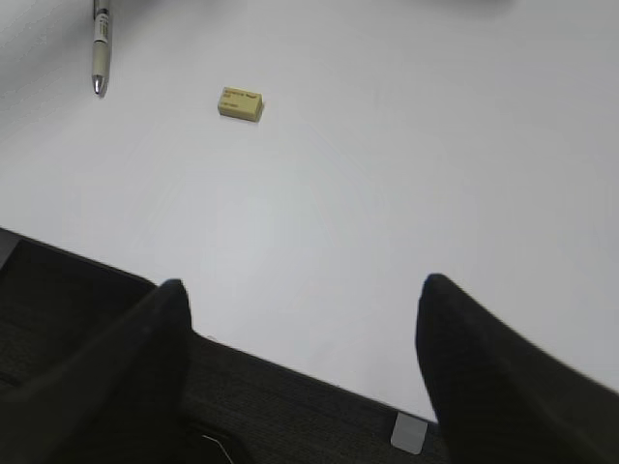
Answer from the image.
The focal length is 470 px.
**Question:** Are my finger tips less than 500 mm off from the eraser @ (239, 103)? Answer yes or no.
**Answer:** yes

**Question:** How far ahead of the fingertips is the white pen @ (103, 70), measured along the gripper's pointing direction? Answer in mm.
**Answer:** 323 mm more.

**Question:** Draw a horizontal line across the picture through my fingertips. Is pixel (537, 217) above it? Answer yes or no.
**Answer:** Yes.

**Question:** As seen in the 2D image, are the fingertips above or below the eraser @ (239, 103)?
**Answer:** The fingertips appear below the eraser @ (239, 103) in the 2D image.

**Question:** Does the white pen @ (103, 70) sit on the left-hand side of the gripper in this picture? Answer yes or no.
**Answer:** yes

